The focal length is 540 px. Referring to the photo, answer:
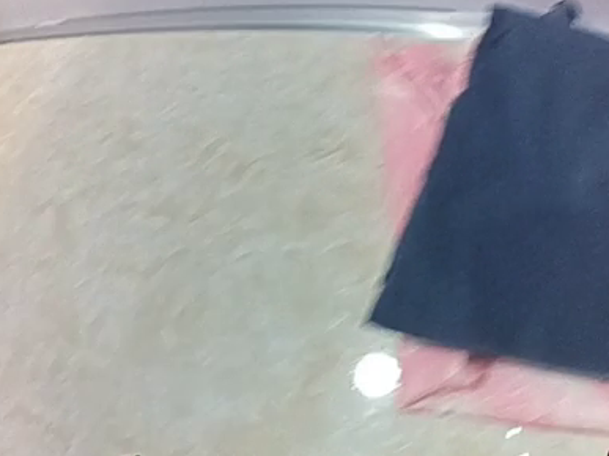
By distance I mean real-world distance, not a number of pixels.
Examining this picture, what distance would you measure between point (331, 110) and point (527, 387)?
0.25 meters

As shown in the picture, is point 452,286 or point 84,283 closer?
point 452,286

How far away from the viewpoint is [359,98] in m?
0.40

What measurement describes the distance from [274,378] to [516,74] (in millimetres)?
240

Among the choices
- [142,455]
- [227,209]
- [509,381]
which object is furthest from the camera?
[227,209]

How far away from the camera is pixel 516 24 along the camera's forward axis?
301mm

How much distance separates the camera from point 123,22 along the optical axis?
21.19 inches

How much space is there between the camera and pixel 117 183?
44.0cm

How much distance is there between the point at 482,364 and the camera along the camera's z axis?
0.27 metres

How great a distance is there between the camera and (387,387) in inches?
12.19

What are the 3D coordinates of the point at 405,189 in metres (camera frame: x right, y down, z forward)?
(0.063, -0.024, 0.333)

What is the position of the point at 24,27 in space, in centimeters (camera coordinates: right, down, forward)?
(-38.0, -26.0, 61.9)

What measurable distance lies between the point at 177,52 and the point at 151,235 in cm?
18.8

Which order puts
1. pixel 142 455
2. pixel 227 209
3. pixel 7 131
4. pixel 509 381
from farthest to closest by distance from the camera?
pixel 7 131
pixel 227 209
pixel 142 455
pixel 509 381

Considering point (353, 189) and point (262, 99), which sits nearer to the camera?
point (353, 189)

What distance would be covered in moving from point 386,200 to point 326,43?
160 mm

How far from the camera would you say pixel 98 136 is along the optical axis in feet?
1.55

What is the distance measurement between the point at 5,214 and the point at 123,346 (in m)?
0.21

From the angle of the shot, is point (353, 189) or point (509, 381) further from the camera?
point (353, 189)

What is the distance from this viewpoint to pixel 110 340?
381 millimetres

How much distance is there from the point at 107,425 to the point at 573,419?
0.31 metres

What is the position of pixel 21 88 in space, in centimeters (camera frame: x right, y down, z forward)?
(-33.1, -15.7, 55.1)

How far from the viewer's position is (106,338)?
0.38 meters
